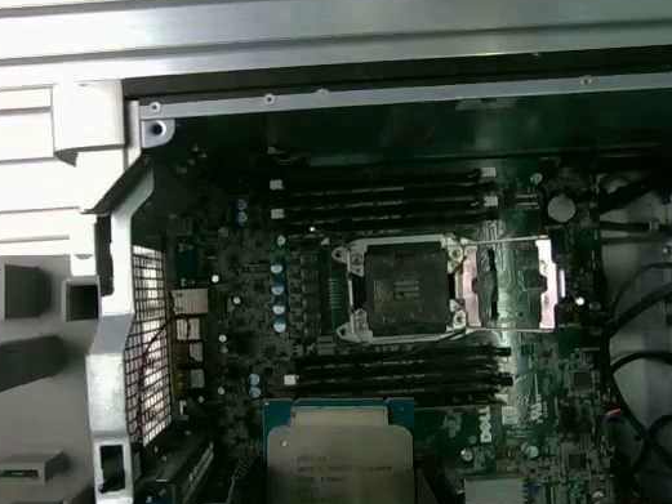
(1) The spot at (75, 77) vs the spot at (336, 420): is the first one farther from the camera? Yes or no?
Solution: yes
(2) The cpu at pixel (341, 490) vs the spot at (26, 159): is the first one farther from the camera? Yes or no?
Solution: no
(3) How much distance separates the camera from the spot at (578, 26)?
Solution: about 40.7 centimeters
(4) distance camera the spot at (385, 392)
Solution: about 35.9 centimeters
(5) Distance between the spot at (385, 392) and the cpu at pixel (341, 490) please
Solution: about 22.0 centimeters
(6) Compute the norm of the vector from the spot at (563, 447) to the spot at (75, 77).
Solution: about 45.7 centimeters
